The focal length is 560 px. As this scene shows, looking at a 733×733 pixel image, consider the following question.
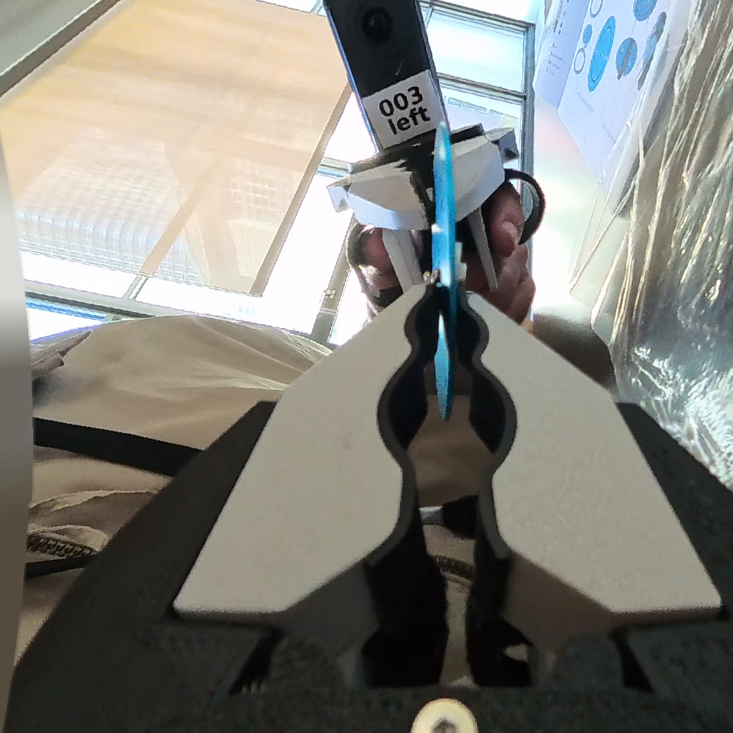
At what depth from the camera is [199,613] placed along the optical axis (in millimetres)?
69

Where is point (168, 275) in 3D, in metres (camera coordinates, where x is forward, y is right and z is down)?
(2.354, -0.752, -0.364)

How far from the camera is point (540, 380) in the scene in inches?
3.79

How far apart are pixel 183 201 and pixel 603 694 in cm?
271.7

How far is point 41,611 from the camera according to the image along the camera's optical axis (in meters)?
0.23

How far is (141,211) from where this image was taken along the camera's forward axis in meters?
2.49

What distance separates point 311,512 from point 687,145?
17.3 cm

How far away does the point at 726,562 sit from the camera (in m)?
0.06

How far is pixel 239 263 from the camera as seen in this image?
242.0 centimetres

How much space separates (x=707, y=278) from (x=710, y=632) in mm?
117

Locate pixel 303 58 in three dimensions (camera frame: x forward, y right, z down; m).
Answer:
(3.272, -0.332, -1.781)

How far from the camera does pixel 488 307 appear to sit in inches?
4.72

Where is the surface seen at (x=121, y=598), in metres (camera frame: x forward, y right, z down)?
(0.071, -0.028, 0.027)

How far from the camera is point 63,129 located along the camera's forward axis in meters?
2.66

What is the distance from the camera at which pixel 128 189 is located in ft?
8.30
